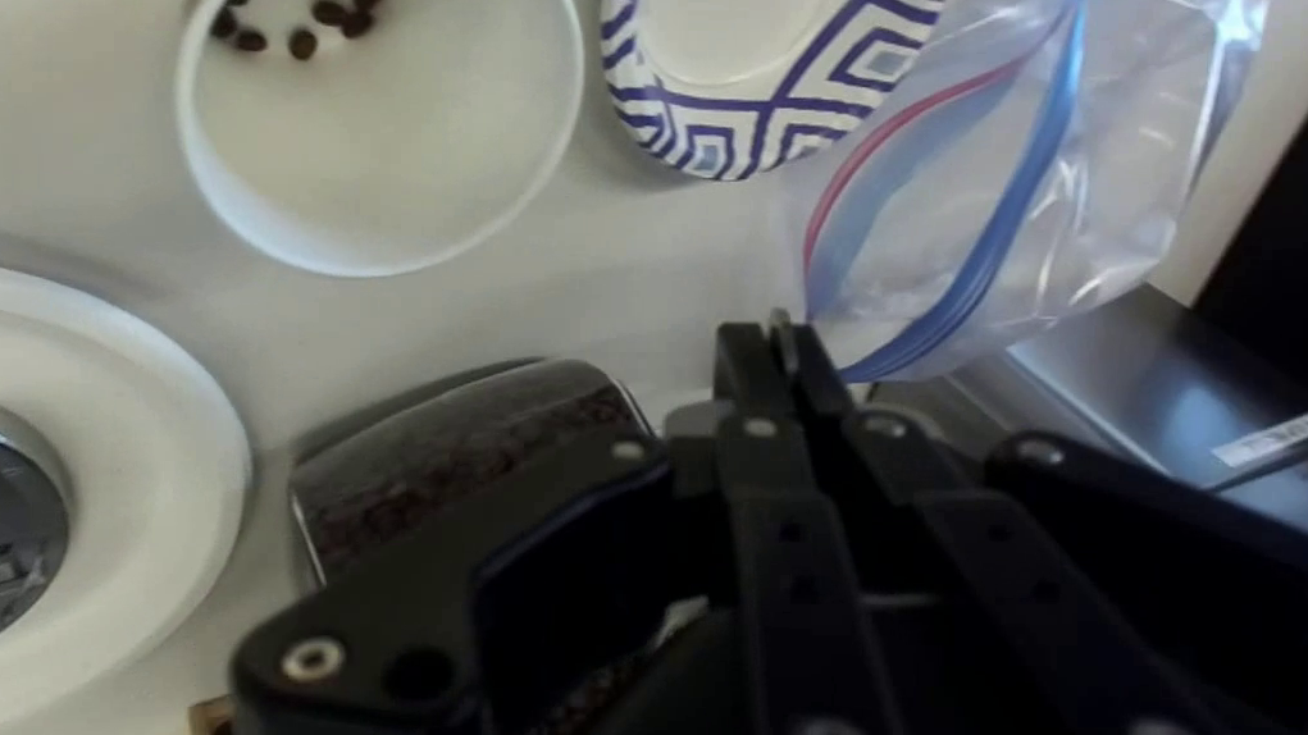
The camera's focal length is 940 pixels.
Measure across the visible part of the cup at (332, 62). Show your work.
Actual size ≈ 8.6 cm
Opposite edges: (177, 61), (583, 65)
Size in the image = sqrt((583 - 177)^2 + (65 - 61)^2) = 406 px
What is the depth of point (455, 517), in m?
0.106
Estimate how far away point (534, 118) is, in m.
0.231
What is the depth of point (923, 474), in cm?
11.5
